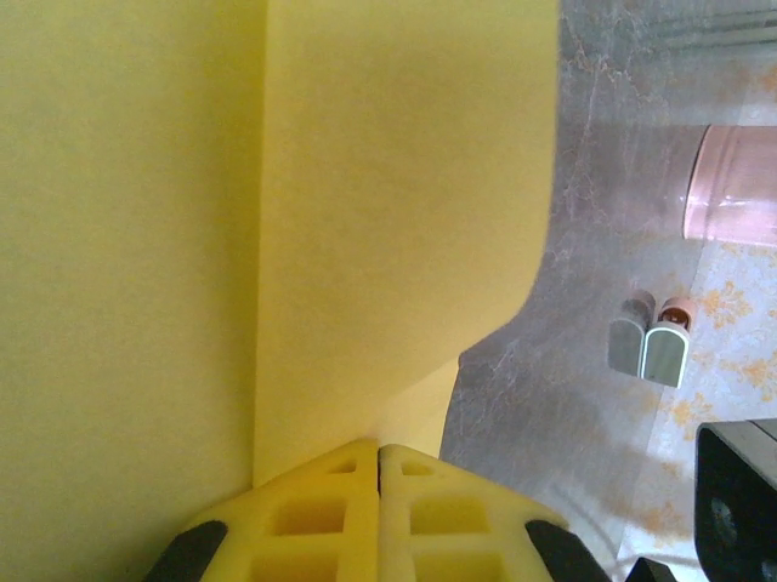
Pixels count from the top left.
Input: What planar nudge makes the fingers point straight at the paper at pixel x=364, y=182? A rough figure will do.
Output: left by 0 centimetres; up by 5 centimetres
